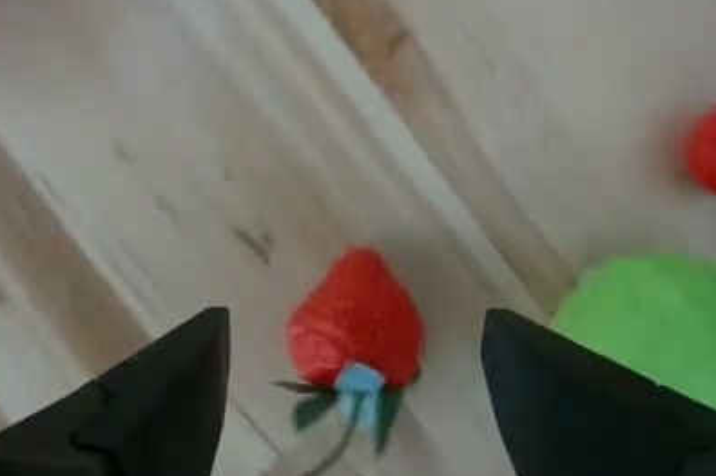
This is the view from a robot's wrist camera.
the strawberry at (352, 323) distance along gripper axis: 1.6 centimeters
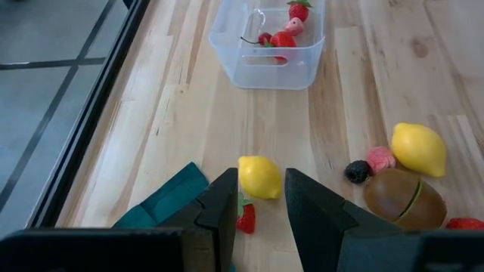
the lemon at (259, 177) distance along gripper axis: 13.3 centimeters
